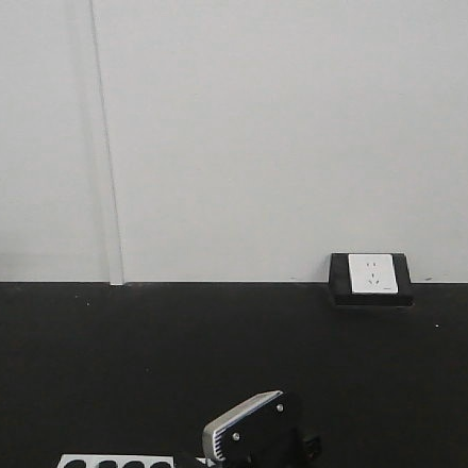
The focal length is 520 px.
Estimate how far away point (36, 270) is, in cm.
108.2
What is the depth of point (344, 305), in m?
0.99
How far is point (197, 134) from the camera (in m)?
0.95
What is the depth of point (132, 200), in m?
1.01
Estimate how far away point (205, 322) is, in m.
0.95
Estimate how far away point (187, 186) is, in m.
0.99
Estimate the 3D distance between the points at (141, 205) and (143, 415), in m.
0.42
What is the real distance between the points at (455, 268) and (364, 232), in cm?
21.3
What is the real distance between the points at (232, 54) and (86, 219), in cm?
41.9
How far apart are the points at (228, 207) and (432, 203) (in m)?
0.40
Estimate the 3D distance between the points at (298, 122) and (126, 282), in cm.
46.7
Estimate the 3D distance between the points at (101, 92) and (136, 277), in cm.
36.7
